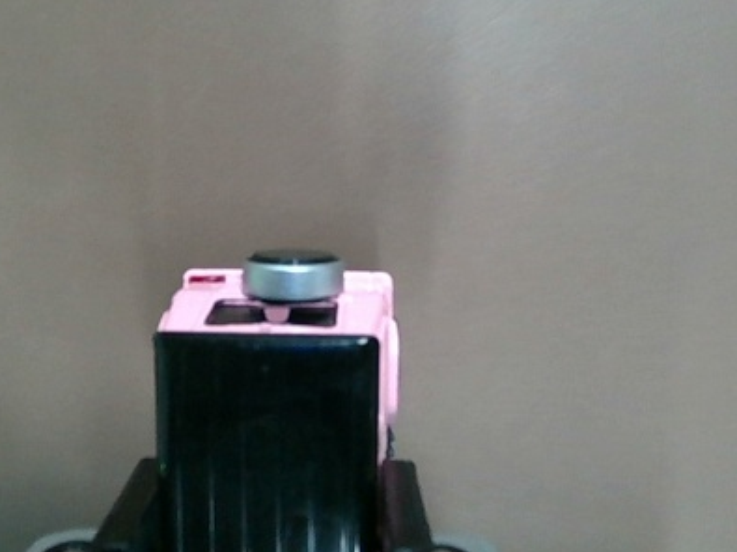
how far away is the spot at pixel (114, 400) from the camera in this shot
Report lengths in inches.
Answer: 7.7 inches
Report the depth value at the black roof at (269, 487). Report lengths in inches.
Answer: 5.4 inches
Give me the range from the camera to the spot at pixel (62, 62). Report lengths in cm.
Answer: 18.2 centimetres
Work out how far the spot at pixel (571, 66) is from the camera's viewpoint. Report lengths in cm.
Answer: 18.8 centimetres
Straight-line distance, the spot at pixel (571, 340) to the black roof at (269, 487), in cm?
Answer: 9.9 centimetres
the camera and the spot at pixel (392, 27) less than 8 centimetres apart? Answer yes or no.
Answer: no
